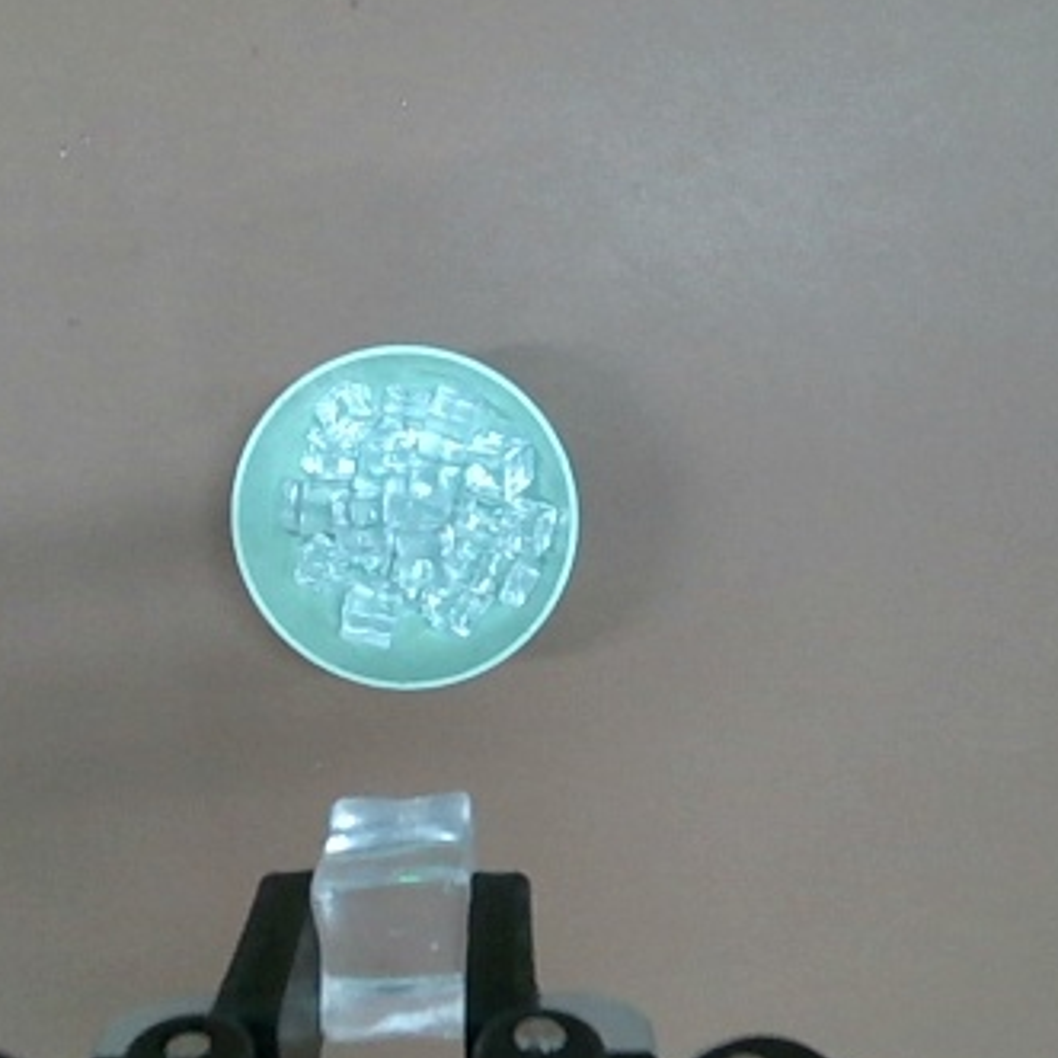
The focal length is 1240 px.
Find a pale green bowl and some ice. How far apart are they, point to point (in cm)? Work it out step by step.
Pale green bowl: at (426, 660), depth ≈ 50.5 cm
Ice: at (391, 886), depth ≈ 14.6 cm
Offset across the image ≈ 2.4 cm
Depth offset = 50.5 - 14.6 = 35.9 cm
Straight-line distance = sqrt(offset across the image^2 + depth offset^2) = sqrt(2.4^2 + 35.9^2) = 36.0 cm
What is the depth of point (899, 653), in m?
0.53
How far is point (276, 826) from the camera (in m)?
0.55
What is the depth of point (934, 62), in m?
0.50
